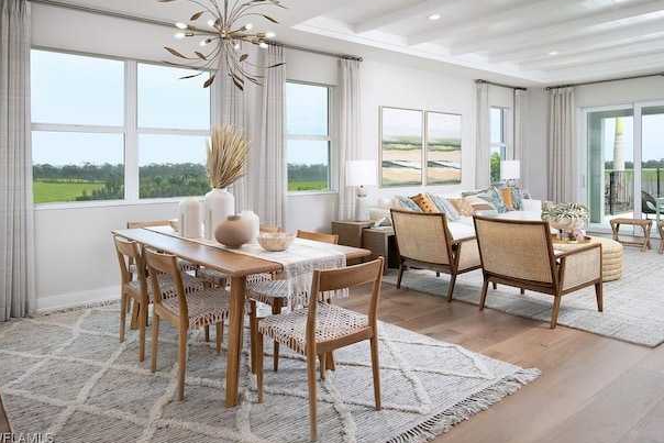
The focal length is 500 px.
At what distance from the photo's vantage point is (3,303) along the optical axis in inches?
153

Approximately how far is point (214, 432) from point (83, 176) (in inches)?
124

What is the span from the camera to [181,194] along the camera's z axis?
508cm

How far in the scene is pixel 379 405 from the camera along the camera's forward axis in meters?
2.41

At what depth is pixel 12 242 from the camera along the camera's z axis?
12.8 feet

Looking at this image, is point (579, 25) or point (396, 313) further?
point (579, 25)

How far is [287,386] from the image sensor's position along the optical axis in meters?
2.67

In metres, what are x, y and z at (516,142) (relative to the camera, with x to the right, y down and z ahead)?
(3.29, -1.42, 8.91)

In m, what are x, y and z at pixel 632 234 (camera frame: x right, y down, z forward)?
(4.96, 0.22, 8.25)

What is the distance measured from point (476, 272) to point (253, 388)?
12.0ft

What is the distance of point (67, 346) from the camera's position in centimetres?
331

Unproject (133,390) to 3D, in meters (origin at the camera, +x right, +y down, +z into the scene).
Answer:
(-1.04, 0.89, 2.63)

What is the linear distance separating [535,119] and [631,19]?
12.1 feet

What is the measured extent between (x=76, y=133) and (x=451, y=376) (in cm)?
374

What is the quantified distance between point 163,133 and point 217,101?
0.67 m

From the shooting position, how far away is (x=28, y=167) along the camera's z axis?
3.98 m

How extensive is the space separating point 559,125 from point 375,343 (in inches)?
307

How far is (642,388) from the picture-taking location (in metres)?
2.64

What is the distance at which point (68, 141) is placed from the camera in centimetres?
440

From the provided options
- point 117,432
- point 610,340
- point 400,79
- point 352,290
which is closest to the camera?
point 117,432

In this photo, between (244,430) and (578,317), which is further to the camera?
(578,317)

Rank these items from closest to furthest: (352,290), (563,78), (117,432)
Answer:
(117,432) < (352,290) < (563,78)

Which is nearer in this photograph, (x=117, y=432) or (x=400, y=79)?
(x=117, y=432)
